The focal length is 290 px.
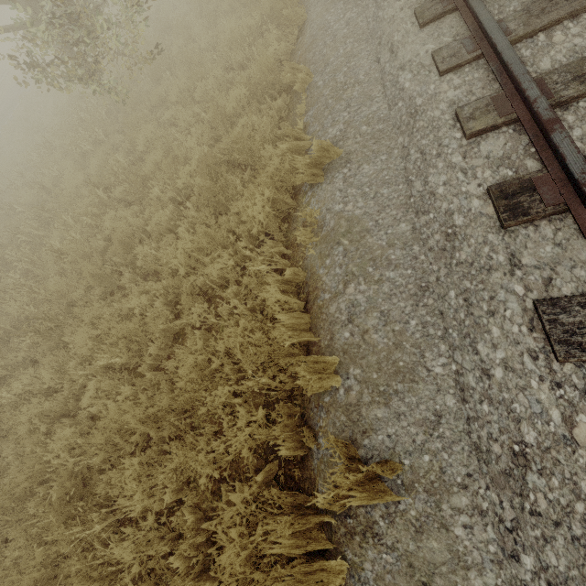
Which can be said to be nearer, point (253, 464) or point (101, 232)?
point (253, 464)

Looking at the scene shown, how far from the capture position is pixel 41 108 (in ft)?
50.2

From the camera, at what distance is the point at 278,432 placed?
2750 mm

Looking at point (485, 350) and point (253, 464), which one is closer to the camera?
point (485, 350)

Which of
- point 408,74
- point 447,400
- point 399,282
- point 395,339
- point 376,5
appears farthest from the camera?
point 376,5

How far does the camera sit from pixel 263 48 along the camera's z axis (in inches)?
237

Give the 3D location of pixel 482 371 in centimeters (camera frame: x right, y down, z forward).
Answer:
(132, 55, 205)

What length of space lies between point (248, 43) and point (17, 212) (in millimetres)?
8796

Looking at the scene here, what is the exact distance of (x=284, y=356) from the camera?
10.6ft

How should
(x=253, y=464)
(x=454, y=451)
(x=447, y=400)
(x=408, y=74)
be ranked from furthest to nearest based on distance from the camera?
(x=408, y=74), (x=253, y=464), (x=447, y=400), (x=454, y=451)

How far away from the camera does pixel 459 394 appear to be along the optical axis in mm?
2127

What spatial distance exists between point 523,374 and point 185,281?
4.04m

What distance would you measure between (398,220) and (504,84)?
1519 mm

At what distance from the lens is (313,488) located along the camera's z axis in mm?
2639

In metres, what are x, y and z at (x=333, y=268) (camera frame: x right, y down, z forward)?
(0.43, -0.25, 3.08)

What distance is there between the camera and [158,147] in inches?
247

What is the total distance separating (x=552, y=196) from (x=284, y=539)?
10.9 ft

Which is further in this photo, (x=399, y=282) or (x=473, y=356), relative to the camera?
(x=399, y=282)

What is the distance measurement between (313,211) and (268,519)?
311 cm

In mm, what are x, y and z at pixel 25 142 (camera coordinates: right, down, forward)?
(-11611, -6530, 12703)

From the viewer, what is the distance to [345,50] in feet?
14.7

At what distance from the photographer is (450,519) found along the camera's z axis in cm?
189

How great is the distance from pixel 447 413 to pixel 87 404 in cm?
489
